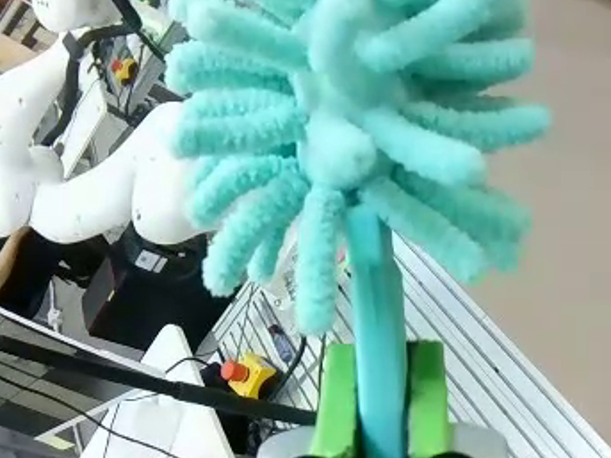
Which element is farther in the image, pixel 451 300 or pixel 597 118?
pixel 451 300

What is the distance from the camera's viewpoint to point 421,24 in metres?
0.100

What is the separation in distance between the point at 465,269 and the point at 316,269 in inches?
1.04

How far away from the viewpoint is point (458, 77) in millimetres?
108

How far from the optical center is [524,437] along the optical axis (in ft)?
2.603

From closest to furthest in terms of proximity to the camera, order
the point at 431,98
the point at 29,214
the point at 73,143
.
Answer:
the point at 431,98 < the point at 29,214 < the point at 73,143

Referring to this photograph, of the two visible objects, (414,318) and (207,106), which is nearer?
(207,106)

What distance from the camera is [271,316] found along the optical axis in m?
1.271

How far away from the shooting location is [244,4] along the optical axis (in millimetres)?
109

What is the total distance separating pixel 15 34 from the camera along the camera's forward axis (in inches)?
119.05

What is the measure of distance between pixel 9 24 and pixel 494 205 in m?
3.472

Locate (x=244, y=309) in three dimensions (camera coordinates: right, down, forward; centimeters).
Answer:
(-12.9, 16.8, 134.8)

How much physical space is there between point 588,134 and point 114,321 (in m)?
2.198

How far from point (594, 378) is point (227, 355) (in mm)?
872

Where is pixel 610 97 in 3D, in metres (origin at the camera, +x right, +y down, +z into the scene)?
(0.367, -0.161, 0.710)

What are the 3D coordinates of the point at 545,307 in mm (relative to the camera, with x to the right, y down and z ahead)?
(271, 89, 690)

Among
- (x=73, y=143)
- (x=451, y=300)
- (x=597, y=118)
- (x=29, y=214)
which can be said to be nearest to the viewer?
(x=597, y=118)

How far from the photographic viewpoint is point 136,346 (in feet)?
8.697

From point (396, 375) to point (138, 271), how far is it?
244.3 cm

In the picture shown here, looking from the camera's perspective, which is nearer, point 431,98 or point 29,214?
point 431,98

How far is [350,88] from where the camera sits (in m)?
0.103

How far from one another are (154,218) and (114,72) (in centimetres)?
173.8

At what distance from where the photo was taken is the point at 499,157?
0.810 metres
